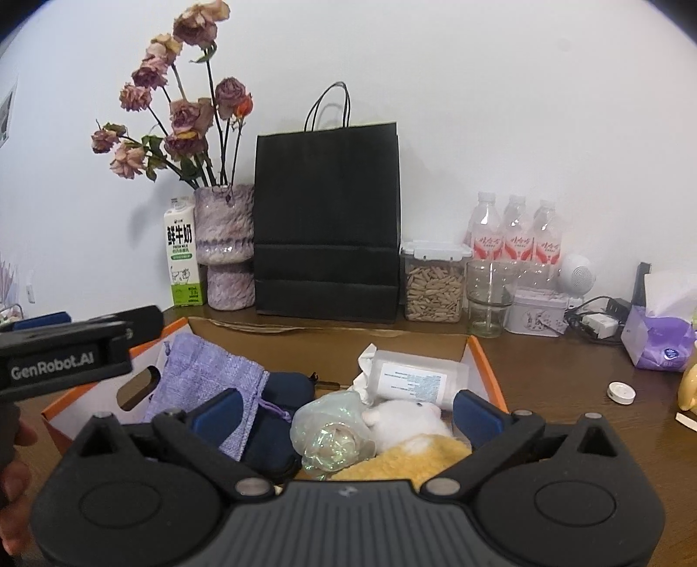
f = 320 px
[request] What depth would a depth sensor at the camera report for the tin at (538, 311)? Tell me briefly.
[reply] The tin at (538, 311) sits about 46.9 centimetres away.
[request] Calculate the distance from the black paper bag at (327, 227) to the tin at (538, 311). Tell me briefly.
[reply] Roughly 37.5 centimetres.
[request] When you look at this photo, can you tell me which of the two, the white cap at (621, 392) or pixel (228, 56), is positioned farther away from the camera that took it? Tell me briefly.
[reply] Pixel (228, 56) is further away.
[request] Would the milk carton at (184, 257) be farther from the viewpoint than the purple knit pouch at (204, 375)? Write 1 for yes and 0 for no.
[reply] 1
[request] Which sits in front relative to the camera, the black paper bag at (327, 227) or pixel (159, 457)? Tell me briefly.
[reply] Pixel (159, 457) is nearer the lens.
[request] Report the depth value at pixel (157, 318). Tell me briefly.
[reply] Roughly 16.2 centimetres.
